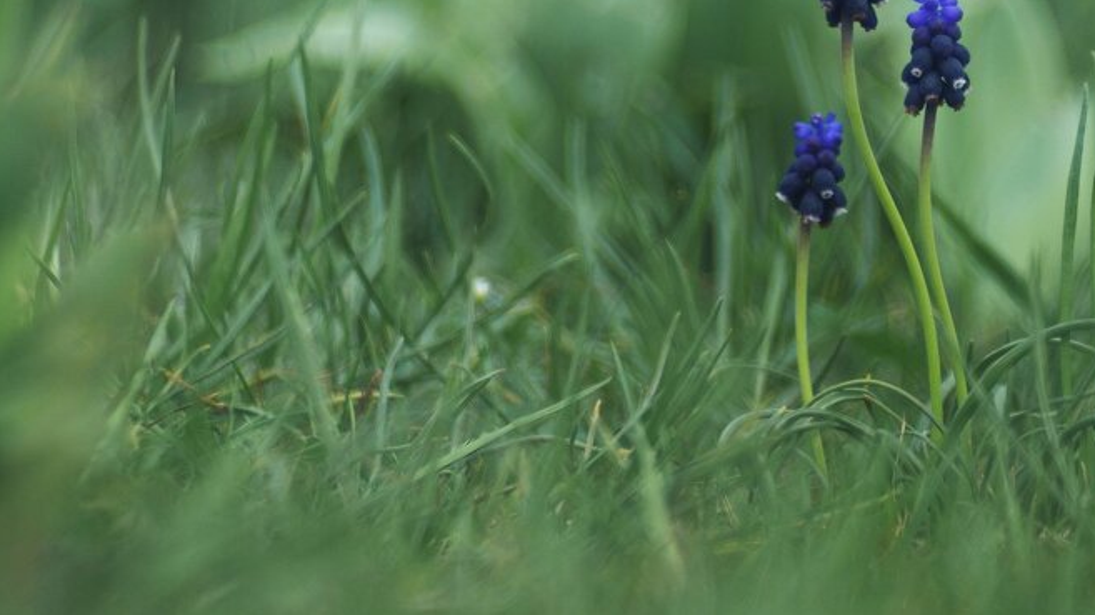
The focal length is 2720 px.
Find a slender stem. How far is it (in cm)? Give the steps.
Position in the image: (892, 219)
Opposite edges: (842, 22), (942, 419)
Span in the image = √((942 - 842)² + (419 - 22)²) = 409 px
Actual span ≈ 10.9 cm
Distance from the camera = focal length · actual span / span in the image = 2720 · 10.9 / 409 = 72.5 cm
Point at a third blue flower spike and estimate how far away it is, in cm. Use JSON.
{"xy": [935, 54], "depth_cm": 72.7}
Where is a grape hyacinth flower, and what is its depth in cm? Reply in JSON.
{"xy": [932, 94], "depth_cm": 72.9}
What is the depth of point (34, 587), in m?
0.62
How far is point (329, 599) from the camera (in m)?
0.63
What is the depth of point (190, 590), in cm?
62.6
